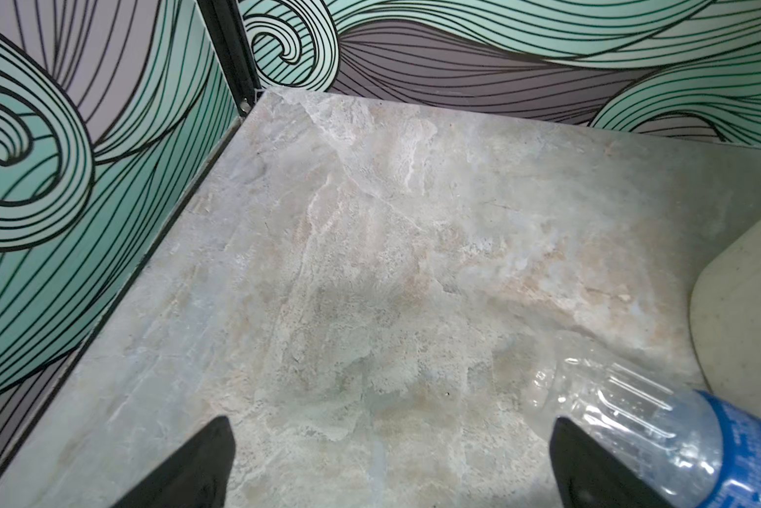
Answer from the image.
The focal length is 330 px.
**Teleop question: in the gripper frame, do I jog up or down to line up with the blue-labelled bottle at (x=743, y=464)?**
Down.

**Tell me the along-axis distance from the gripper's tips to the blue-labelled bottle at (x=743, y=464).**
Roughly 2.7 cm.

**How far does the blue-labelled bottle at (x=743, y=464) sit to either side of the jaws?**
Right: 16.0 cm.

